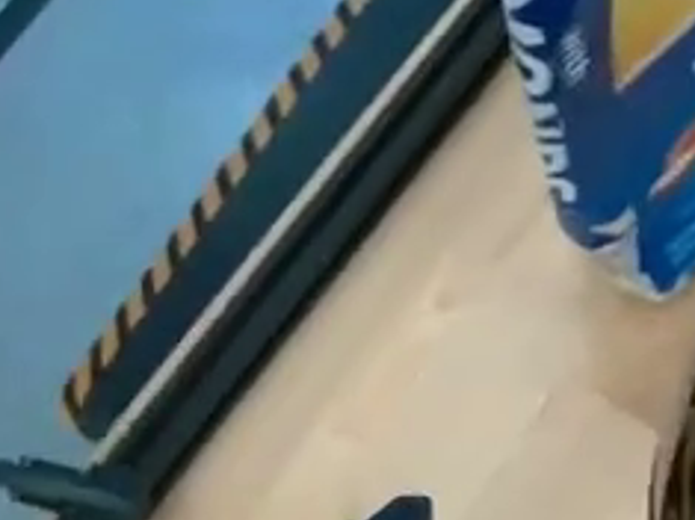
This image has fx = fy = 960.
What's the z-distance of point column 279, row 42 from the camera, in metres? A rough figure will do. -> 1.58 m
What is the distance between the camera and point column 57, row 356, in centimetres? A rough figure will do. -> 150 cm
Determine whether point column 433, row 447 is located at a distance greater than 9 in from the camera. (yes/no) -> Yes
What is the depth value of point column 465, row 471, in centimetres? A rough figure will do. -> 34 cm
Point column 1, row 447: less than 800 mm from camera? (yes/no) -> No
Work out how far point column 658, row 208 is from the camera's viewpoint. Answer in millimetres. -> 300 mm
